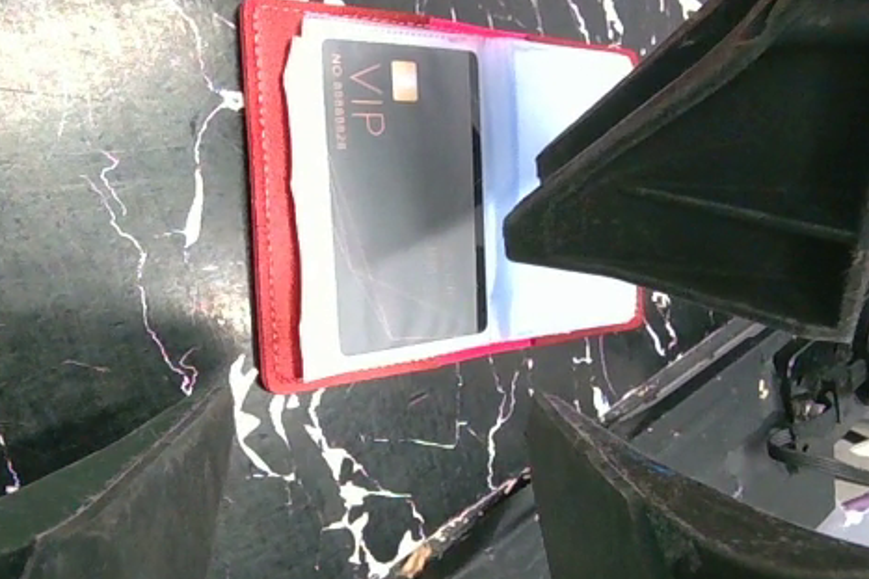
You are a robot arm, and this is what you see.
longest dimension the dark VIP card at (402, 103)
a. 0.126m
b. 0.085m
b

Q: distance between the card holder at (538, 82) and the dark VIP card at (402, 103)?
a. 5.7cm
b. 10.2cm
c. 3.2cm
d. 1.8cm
a

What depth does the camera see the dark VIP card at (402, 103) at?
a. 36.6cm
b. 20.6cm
b

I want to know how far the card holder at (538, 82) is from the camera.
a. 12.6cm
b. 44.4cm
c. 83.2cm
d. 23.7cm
d

